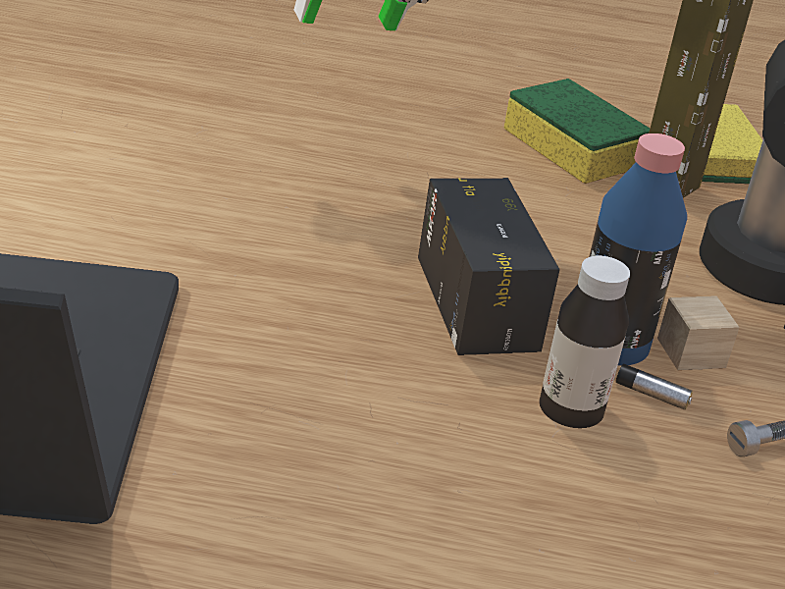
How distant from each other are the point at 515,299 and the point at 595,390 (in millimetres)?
88

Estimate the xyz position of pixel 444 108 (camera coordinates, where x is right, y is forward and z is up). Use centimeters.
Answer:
(4.9, 120.8, 17.4)

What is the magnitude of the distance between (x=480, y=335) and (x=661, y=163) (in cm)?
16.9

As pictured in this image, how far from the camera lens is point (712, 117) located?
108.3cm

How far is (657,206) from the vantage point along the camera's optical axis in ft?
2.75

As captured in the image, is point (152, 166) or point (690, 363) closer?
point (690, 363)

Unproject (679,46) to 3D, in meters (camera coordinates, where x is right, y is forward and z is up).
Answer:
(0.233, 1.044, 0.201)

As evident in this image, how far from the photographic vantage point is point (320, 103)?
118.7cm

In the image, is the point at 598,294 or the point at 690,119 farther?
the point at 690,119

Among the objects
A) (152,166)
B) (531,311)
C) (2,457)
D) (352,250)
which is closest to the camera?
(2,457)

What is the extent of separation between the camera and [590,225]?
1059 millimetres

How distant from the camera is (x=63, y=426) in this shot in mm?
621

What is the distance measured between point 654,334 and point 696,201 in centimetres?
21.8

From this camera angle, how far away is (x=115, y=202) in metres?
1.00

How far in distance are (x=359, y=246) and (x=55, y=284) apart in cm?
23.4

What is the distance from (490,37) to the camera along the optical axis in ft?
4.46

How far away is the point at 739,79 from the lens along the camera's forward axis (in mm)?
1346

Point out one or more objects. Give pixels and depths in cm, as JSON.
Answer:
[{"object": "bolt", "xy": [753, 436], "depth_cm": 82.2}, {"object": "block", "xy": [698, 333], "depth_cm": 88.8}]
